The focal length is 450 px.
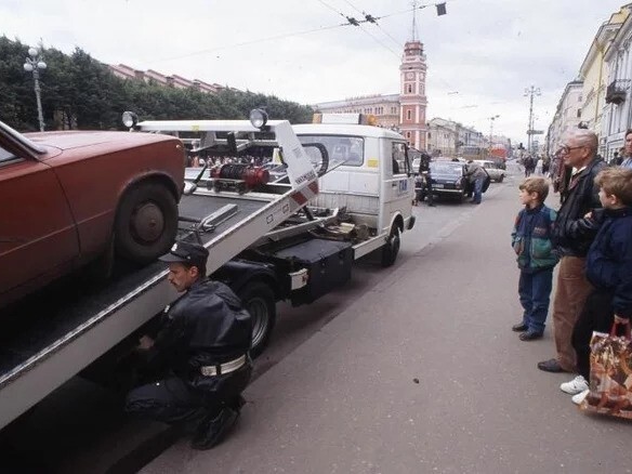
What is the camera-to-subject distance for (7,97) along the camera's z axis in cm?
2413

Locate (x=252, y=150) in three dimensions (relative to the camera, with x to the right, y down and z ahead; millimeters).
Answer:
(-845, -1158, 6040)

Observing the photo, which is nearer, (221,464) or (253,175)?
(221,464)

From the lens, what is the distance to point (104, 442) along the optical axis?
3.12 m

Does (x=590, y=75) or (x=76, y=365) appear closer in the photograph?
(x=76, y=365)

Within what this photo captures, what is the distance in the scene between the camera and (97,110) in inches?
1139

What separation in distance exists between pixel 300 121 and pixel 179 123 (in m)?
50.6

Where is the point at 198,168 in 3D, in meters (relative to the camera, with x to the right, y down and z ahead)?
(-1.47, -0.86, 5.67)

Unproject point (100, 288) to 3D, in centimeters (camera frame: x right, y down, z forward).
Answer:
(-141, 34, 300)

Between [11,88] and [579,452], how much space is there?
29643 millimetres

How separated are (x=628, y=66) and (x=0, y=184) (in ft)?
143

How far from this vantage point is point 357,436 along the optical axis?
2950 mm

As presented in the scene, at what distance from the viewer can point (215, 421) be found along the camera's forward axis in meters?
2.92

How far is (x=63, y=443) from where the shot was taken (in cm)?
312

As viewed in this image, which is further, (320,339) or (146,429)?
(320,339)

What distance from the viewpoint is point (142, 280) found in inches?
121

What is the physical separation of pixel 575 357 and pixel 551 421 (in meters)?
0.83

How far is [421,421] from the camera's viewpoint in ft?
10.1

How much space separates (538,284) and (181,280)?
335 centimetres

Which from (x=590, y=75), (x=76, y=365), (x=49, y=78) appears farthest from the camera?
(x=590, y=75)

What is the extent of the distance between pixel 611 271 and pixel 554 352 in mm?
1528

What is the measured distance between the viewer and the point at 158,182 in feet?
10.8

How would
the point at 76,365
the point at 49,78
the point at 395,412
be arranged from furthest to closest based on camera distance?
the point at 49,78 → the point at 395,412 → the point at 76,365
